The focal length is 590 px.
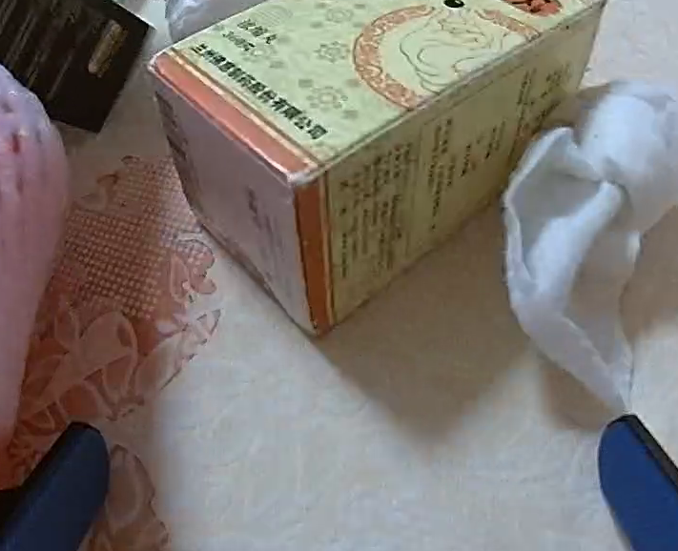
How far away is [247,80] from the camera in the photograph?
0.333 feet

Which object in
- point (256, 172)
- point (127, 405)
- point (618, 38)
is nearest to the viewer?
point (256, 172)

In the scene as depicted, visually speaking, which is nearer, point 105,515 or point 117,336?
point 105,515

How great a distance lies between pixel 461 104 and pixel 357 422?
6.7cm

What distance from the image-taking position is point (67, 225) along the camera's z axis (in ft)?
0.497

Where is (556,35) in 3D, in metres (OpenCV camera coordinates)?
(0.047, -0.052, 0.115)

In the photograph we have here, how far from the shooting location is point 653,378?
0.396 feet

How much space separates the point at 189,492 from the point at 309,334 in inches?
1.73

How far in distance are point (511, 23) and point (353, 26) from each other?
34mm

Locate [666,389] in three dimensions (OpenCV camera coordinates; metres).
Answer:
(0.075, 0.027, 0.119)

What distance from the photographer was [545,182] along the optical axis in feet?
0.372

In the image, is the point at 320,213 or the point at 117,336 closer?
the point at 320,213

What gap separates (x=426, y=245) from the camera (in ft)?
0.443

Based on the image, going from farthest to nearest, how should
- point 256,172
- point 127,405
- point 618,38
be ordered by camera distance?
point 618,38 > point 127,405 > point 256,172

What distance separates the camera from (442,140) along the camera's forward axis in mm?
108

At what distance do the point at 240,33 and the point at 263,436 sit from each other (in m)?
0.082

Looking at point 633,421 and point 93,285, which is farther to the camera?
point 93,285

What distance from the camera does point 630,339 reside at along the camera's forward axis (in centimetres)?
12.7

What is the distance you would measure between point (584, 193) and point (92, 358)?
11.5 centimetres

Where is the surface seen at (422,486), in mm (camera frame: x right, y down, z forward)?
(16, 42, 111)

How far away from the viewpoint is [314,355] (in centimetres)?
12.8

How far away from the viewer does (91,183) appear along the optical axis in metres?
0.160

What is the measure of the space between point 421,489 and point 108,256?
0.314 feet
